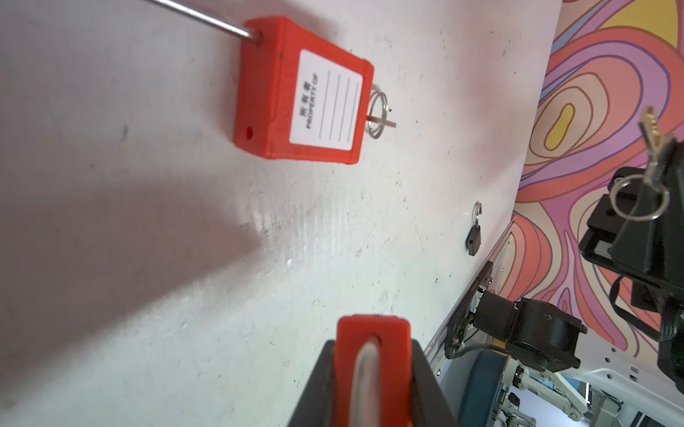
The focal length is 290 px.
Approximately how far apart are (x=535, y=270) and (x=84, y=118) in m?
0.850

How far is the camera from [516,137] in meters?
0.450

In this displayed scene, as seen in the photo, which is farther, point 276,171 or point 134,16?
point 276,171

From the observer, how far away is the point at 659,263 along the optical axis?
154 mm

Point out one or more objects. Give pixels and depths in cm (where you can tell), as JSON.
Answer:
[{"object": "red padlock", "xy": [371, 387], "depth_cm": 7.2}, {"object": "brass key", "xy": [650, 131]}]

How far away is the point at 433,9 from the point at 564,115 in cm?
57.2

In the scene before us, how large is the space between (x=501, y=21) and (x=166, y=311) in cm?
33.7

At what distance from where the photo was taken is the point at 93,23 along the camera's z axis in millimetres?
68

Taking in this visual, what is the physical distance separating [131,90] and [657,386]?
22.67 inches

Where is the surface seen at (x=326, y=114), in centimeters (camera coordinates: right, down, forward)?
(-0.5, -3.3, 10.0)

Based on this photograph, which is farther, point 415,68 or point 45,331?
point 415,68

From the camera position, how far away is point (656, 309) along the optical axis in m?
0.211

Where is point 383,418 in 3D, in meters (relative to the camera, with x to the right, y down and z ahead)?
(0.011, 0.047, 0.072)

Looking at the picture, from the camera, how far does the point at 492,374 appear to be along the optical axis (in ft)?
2.364

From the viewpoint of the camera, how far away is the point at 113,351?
9.4 centimetres

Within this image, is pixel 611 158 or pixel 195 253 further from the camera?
pixel 611 158

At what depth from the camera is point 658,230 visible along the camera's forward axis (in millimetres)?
145

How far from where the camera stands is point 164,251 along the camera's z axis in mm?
95
